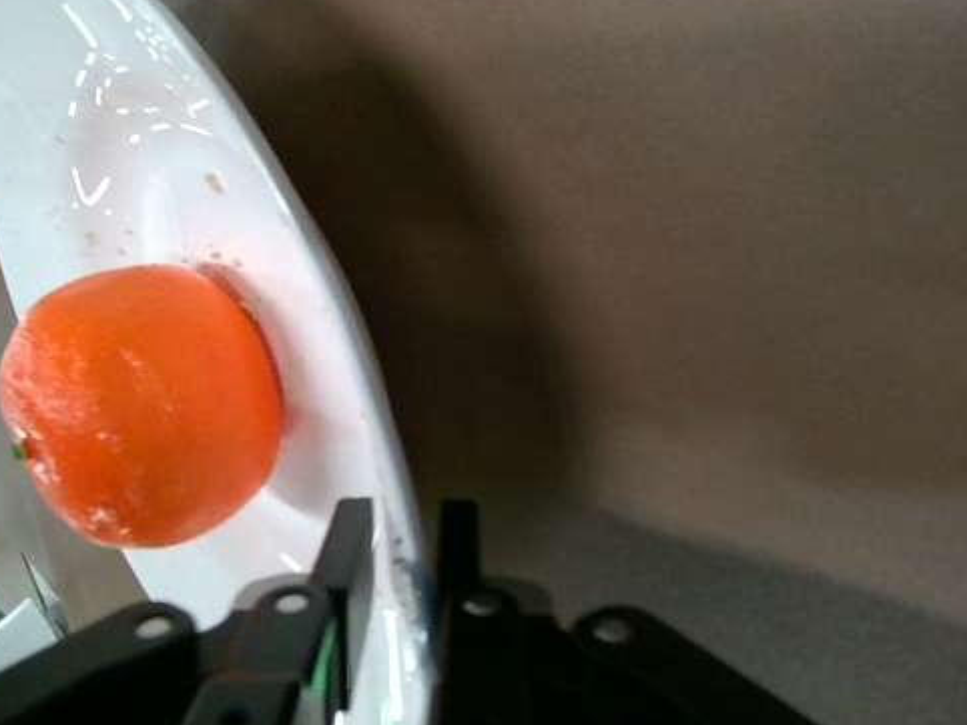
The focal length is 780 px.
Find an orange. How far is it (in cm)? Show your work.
Location: (139, 384)
Opposite edges: (87, 277), (204, 530)
Size in pixels = √((204 - 87)² + (530 - 277)²) = 279 px
True size ≈ 6.7 cm
Depth = focal length · true size / size in pixels = 780 · 6.7 / 279 = 18.7 cm
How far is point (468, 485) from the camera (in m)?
0.18
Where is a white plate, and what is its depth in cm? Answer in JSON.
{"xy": [121, 153], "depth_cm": 21.5}
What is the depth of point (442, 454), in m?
0.18
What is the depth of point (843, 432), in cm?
11.0
